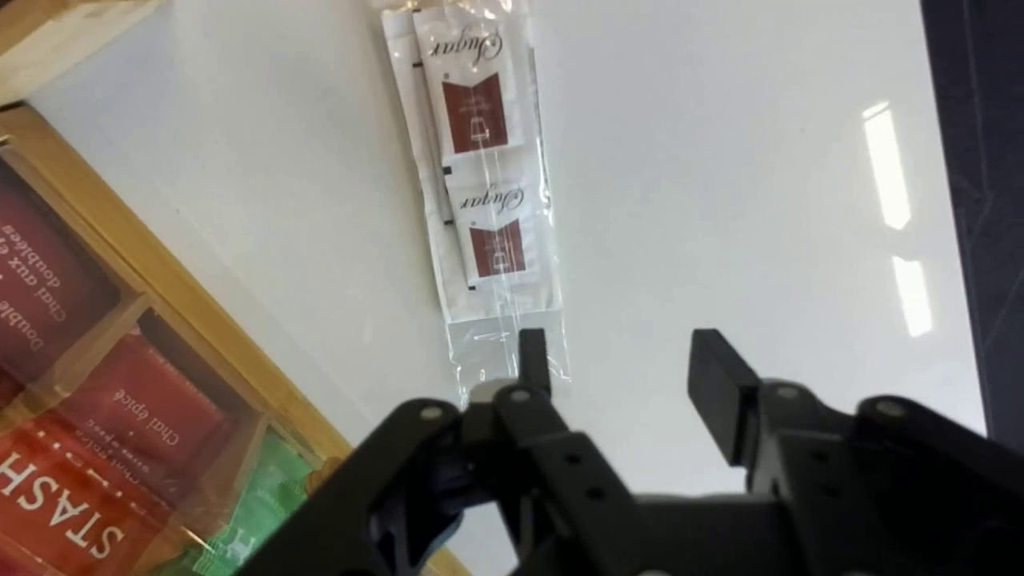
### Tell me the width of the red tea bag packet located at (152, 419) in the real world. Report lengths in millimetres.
approx. 38 mm

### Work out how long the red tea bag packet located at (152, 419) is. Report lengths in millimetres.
approx. 54 mm

